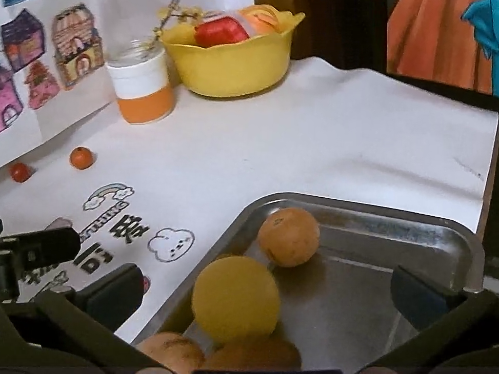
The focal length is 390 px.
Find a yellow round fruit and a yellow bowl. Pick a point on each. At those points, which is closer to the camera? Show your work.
Yellow round fruit: at (235, 296), depth: about 21.9 cm
Yellow bowl: at (252, 65), depth: about 49.6 cm
Depths: 21.9 < 49.6
Answer: yellow round fruit
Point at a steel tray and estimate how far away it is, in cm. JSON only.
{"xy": [338, 313], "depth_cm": 24.8}
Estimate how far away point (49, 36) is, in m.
0.40
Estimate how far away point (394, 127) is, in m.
0.45
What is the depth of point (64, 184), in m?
0.41
